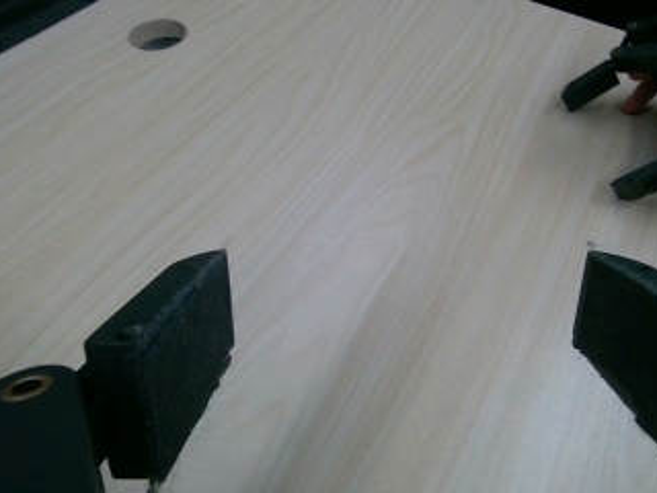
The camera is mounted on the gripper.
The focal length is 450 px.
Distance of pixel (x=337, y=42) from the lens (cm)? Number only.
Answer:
39.7
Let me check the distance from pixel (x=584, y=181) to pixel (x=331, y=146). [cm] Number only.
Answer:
18.3
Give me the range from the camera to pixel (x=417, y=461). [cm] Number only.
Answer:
21.1
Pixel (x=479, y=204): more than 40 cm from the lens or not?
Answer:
no
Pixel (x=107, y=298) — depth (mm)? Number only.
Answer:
262
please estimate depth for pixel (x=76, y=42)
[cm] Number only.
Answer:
40.0
